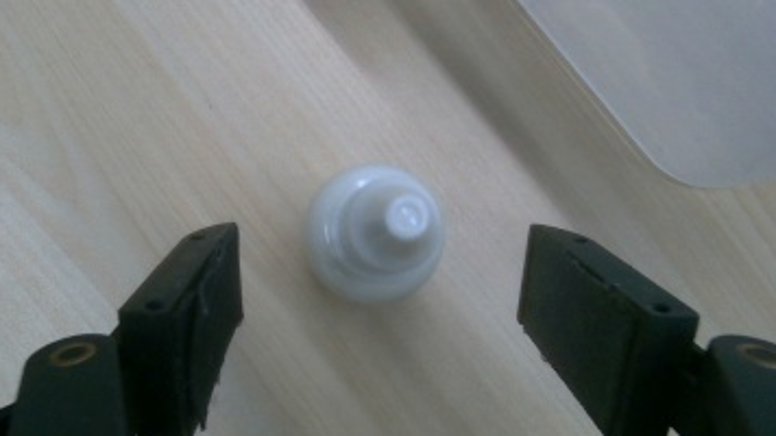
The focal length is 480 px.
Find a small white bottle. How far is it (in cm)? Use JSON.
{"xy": [378, 269], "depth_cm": 14.9}
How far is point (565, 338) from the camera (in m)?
0.087
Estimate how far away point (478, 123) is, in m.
0.156
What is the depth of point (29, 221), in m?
0.146
